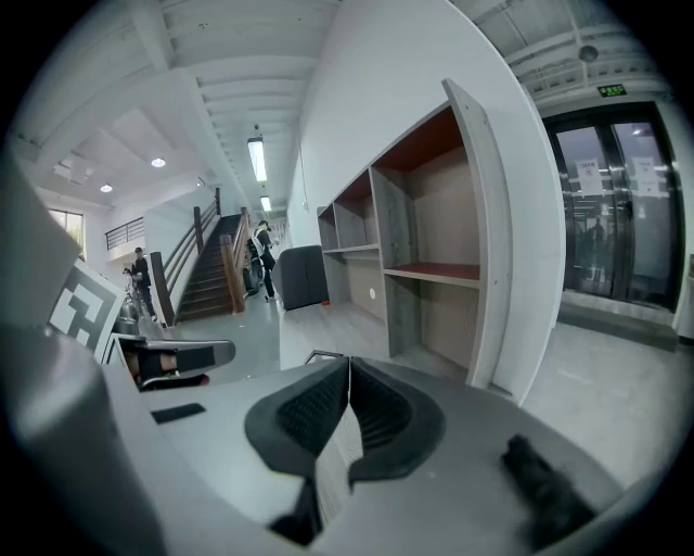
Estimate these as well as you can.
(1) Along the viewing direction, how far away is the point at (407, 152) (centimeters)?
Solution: It's 30.6 centimeters away.
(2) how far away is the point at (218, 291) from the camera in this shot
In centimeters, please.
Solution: Around 258.5 centimeters.
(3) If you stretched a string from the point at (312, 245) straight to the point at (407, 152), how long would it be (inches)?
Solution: It's about 33.0 inches.
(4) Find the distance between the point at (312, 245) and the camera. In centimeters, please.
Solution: 105.2 centimeters.
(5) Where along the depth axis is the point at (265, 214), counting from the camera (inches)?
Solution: It's roughly 141.2 inches from the lens.
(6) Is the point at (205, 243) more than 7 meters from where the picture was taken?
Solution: No
